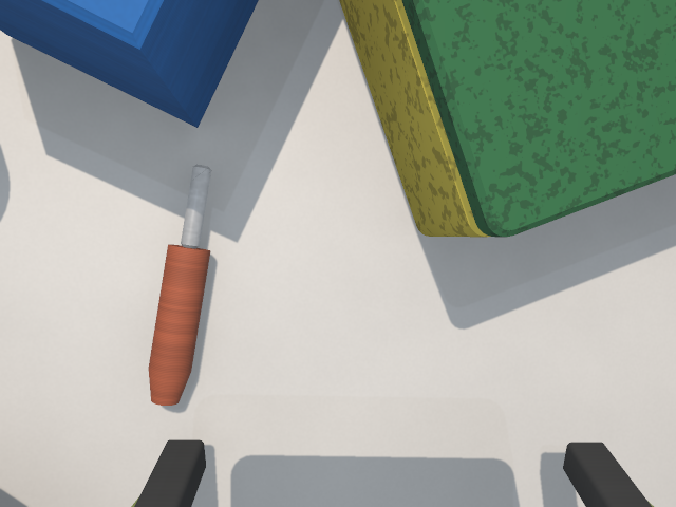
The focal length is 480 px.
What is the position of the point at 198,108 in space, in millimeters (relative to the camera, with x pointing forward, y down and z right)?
(100, -30, -29)

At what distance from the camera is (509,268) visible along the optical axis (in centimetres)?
11.9

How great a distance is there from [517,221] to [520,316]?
0.052 metres

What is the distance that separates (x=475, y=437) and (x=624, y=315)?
0.163ft

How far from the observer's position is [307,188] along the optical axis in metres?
0.112

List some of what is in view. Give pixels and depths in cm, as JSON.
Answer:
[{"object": "plug", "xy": [181, 300], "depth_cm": 10.0}]

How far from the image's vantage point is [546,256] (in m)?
0.120

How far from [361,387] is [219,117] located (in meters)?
0.071

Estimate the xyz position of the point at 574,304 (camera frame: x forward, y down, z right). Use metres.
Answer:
(0.121, 0.013, 0.060)

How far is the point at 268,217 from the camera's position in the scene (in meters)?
0.111

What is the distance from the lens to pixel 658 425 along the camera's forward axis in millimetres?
125

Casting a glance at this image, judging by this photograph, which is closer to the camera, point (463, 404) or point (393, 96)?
point (393, 96)

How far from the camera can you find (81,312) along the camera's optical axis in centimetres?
10.6

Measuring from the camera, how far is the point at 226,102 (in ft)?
0.357

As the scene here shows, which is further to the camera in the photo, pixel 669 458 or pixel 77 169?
pixel 669 458

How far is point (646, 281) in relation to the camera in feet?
0.405

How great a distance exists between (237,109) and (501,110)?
60mm

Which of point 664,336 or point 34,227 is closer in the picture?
point 34,227
